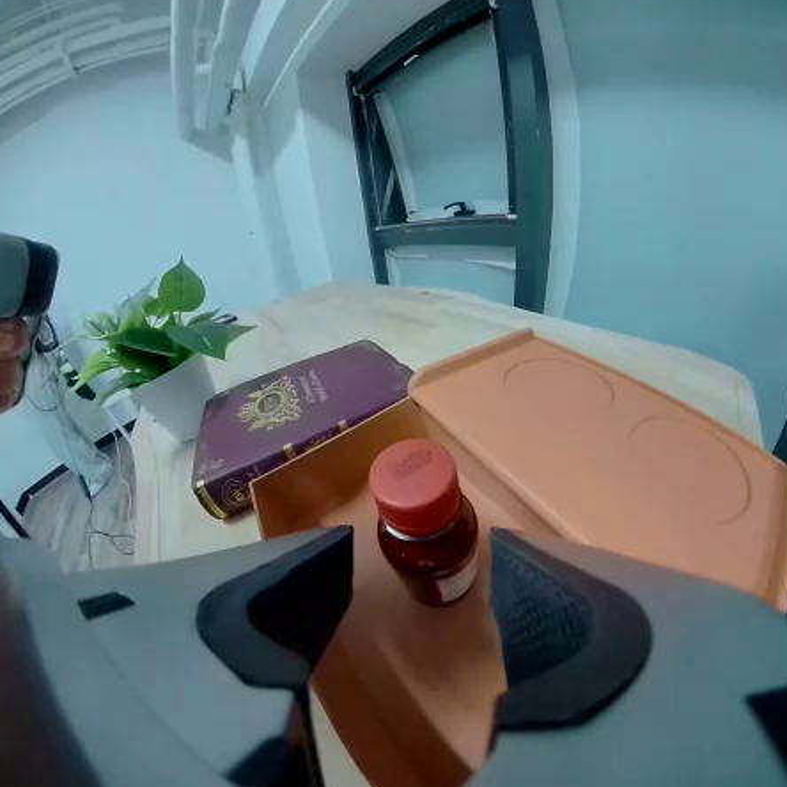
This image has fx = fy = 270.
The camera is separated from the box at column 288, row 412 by 23.8 cm.
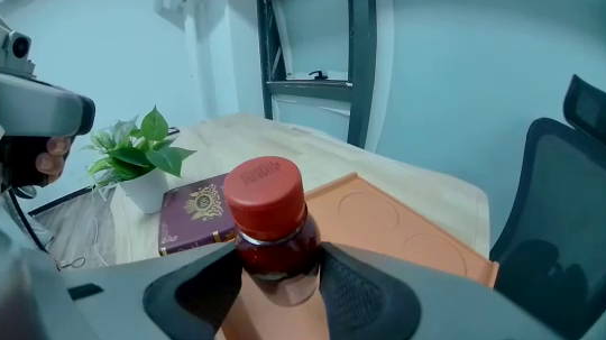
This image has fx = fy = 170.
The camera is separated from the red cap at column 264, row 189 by 7.3 cm.
